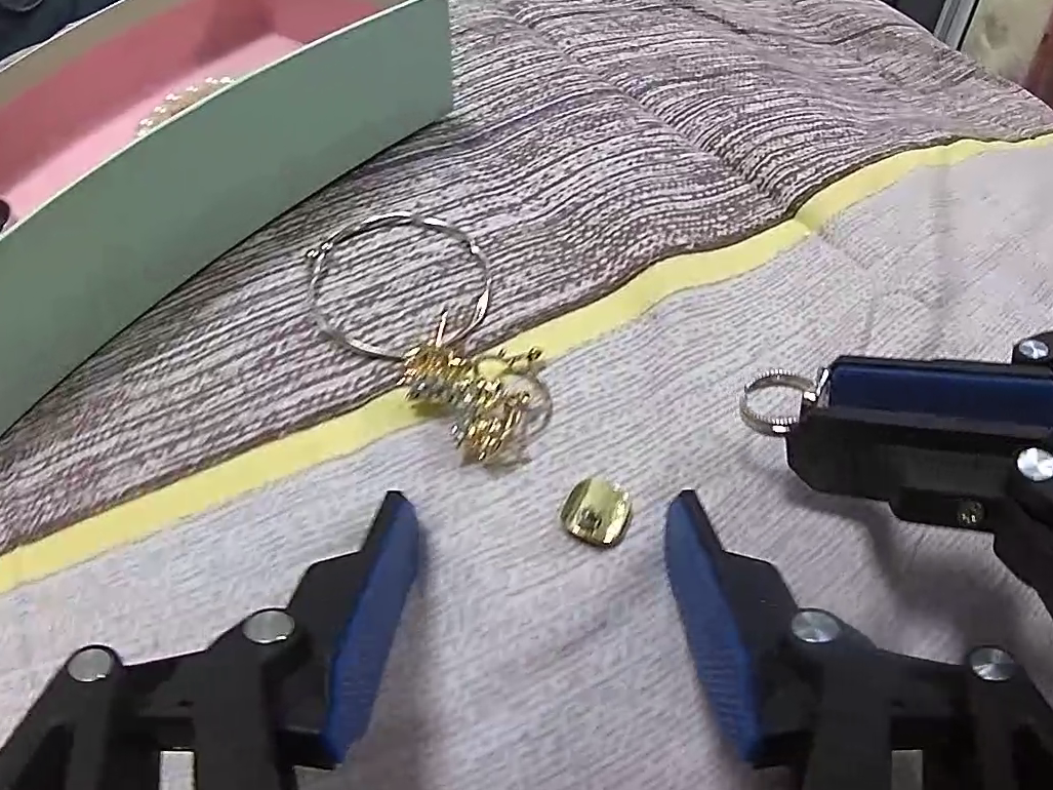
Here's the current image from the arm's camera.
**Relative to the camera, where is the small gold pendant? Axes are x right, y down, z forward; units are centimeters.**
(1.2, 3.5, 12.5)

